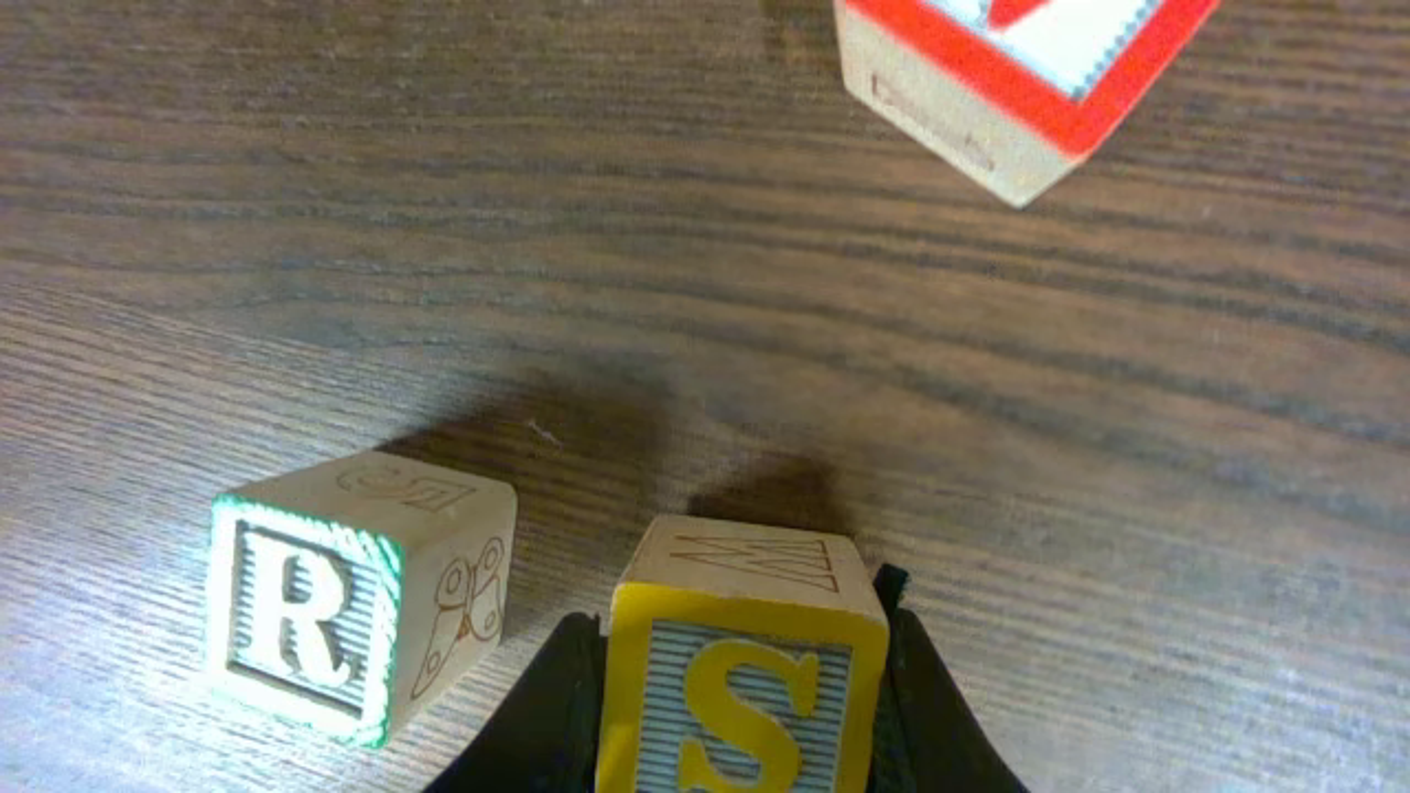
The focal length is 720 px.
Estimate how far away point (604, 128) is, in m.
0.110
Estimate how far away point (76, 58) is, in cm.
13.3
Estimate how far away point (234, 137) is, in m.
0.126
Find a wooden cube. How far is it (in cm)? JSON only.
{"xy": [364, 540], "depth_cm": 9.0}
